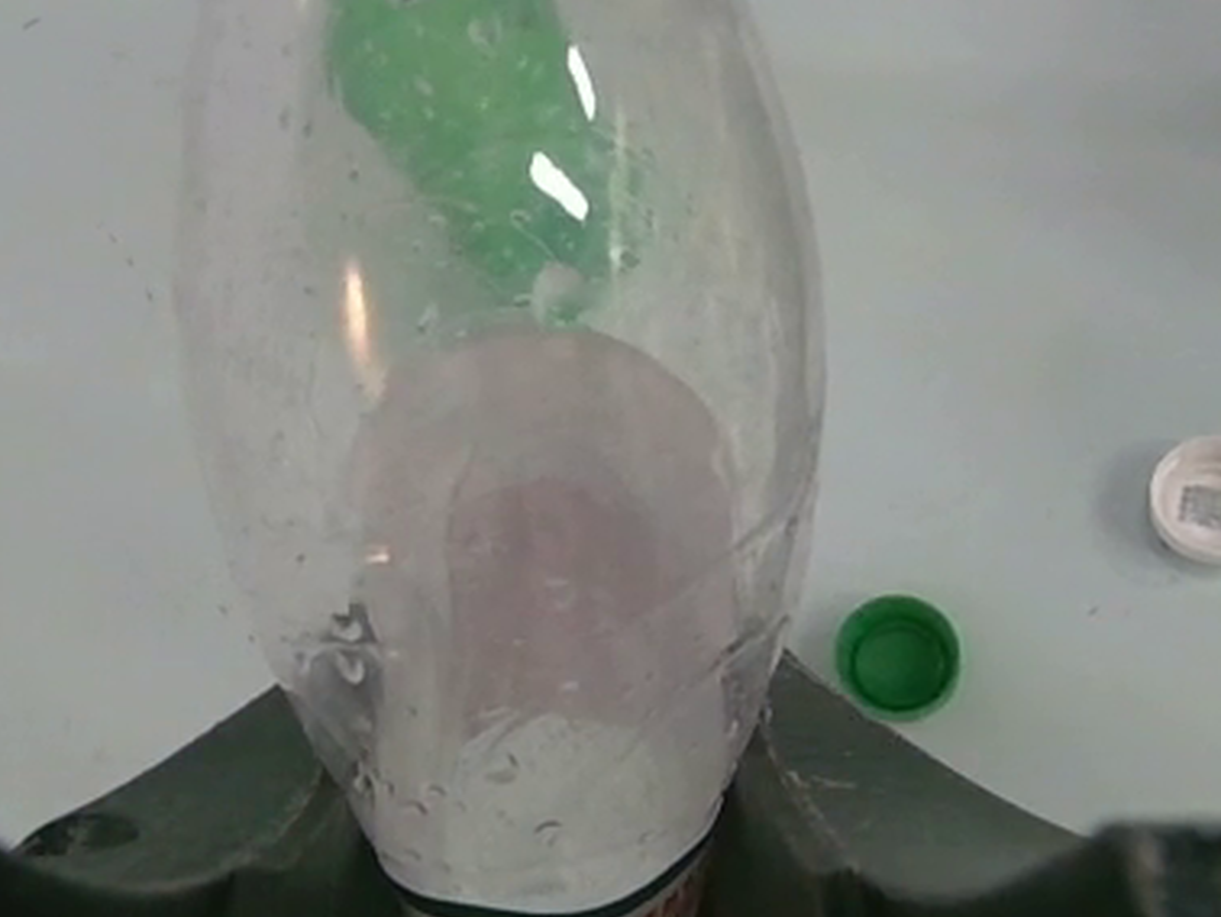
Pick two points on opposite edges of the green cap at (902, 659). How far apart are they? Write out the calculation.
Physical size ≈ 2.9 cm
Opposite edges: (856, 614), (941, 698)
Size in the image = √((941 - 856)² + (698 - 614)²) = 120 px
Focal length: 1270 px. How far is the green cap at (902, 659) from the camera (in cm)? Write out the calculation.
Distance from the camera = focal length × physical size / size in the image = 1270 × 2.9 / 120 = 30.7 cm
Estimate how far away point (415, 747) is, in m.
0.084
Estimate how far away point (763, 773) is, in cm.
9.1
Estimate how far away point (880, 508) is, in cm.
33.6
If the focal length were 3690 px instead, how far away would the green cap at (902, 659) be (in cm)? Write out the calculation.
Distance from the camera = focal length × physical size / size in the image = 3690 × 2.9 / 120 = 89.2 cm
